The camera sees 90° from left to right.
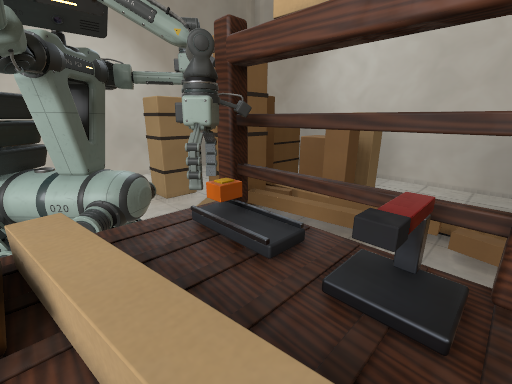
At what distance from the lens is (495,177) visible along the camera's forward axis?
2.48 meters

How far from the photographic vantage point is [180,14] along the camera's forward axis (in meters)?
3.34

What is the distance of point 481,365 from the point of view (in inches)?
9.60

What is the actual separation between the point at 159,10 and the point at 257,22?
447.2 centimetres

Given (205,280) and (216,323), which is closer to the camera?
(216,323)

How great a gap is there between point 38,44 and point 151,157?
5.934 feet

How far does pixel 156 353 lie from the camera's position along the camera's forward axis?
6.73 inches

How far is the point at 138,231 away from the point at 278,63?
162.20 inches

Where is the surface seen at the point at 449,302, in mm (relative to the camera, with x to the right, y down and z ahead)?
(220, 126, 292)

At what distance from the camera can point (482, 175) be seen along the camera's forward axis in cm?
254.3

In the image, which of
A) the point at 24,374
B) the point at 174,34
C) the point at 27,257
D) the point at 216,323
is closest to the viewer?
the point at 216,323

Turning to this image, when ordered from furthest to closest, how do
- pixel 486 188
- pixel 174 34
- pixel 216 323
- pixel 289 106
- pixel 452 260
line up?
pixel 289 106 → pixel 486 188 → pixel 452 260 → pixel 174 34 → pixel 216 323

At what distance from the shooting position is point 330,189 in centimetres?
46.9

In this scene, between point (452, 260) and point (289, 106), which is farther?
point (289, 106)

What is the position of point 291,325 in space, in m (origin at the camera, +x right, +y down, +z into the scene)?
(0.040, 0.151, 0.290)

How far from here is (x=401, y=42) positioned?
9.225ft

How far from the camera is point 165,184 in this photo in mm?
2336

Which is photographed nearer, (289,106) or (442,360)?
(442,360)

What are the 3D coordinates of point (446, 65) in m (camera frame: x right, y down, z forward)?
(1.913, -1.270, 2.578)

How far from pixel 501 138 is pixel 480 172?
1.140 feet

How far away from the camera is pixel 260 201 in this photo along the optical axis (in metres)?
2.05

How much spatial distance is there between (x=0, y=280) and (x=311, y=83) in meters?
3.90

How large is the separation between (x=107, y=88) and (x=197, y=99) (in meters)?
0.81
